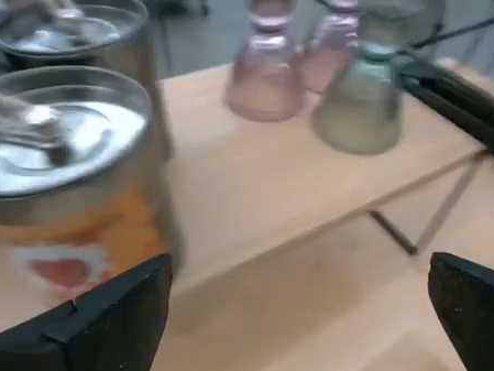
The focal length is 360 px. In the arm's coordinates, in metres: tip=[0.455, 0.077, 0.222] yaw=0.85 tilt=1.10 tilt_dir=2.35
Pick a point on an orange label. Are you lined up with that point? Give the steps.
Orange label: at (70, 252)
Spot straight below the gripper: below the picture
Error right in the picture: about -0.081 m
Error up in the picture: about 0.018 m
Picture right, in the arm's axes = (cos(yaw), sin(yaw)) = (cos(0.85), sin(0.85)) = (0.660, 0.751)
Picture up, in the arm's axes = (-sin(yaw), cos(yaw)) = (-0.751, 0.660)
Move = error right * picture right + error up * picture up = -0.081 * (0.660, 0.751) + 0.018 * (-0.751, 0.660) = (-0.067, -0.049) m
New position = tip + move = (0.455, 0.077) + (-0.067, -0.049) = (0.388, 0.028) m
Distance to move = sqrt((-0.067)^2 + (-0.049)^2) = 0.083 m
Lined up (within 0.02 m)? 0.083 >= 0.02, so no
